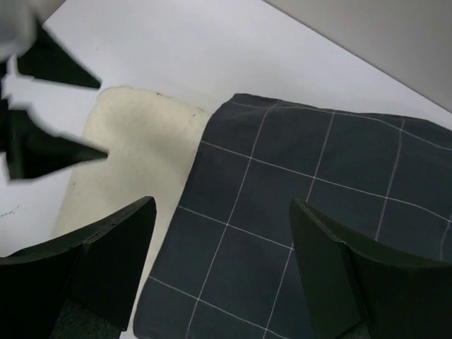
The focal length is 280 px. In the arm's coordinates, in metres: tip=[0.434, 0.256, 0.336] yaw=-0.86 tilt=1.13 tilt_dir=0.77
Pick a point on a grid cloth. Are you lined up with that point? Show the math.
Grid cloth: at (374, 171)
Going straight down, the gripper lands at: (246, 228)
Error right in the image: about 0.165 m
Error up in the image: about 0.070 m
Image right, in the arm's axes = (cos(yaw), sin(yaw)) = (cos(-0.86), sin(-0.86)) = (0.652, -0.758)
Image up, in the arm's axes = (-sin(yaw), cos(yaw)) = (0.758, 0.652)
Move = error right * image right + error up * image up = 0.165 * (0.652, -0.758) + 0.070 * (0.758, 0.652) = (0.161, -0.079) m
New position = tip + move = (0.434, 0.256) + (0.161, -0.079) = (0.595, 0.177) m
Distance to move = sqrt(0.161^2 + (-0.079)^2) = 0.179 m
Lined up (within 0.02 m)? 0.179 >= 0.02, so no
